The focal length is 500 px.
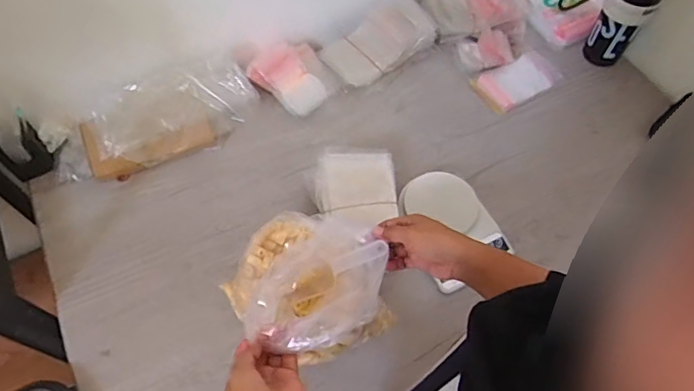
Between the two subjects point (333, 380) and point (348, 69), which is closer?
point (333, 380)

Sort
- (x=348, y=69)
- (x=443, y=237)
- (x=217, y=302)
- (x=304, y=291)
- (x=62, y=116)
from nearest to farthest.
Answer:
(x=443, y=237) < (x=304, y=291) < (x=217, y=302) < (x=62, y=116) < (x=348, y=69)

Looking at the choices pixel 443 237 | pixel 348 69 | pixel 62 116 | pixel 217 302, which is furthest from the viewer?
pixel 348 69

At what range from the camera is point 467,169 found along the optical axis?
2.865ft

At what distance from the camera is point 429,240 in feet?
1.95

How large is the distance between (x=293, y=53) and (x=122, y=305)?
51.2cm

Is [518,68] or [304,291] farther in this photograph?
[518,68]

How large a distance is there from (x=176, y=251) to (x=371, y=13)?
1.803 ft

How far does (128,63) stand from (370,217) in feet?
1.52

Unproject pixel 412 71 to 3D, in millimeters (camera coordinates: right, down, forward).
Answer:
(124, -236, 962)

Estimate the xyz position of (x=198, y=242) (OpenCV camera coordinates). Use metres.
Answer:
(-0.236, 0.075, 0.802)

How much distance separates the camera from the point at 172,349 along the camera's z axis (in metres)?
0.71

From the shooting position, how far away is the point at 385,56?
93.6 centimetres

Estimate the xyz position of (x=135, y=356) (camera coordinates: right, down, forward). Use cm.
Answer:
(-29.8, 22.7, 71.0)

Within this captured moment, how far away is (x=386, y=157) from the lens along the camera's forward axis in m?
0.81

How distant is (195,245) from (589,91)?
0.77m

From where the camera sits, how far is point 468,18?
3.186 feet

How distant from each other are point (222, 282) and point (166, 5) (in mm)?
442

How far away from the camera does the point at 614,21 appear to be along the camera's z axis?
891 mm

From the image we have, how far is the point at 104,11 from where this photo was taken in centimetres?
76.3

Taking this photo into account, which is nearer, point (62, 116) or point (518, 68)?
point (62, 116)

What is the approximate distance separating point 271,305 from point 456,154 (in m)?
0.48

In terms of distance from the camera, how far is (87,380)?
0.69 m
